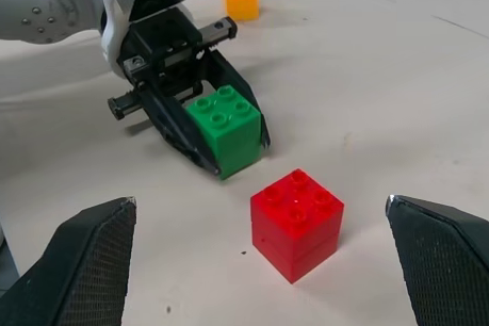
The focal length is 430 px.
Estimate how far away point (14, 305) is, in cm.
6.0
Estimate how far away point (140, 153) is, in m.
0.28
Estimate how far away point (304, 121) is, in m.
0.28
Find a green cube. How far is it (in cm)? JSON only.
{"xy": [228, 119], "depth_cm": 23.1}
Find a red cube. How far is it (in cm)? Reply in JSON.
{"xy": [296, 215], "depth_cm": 18.1}
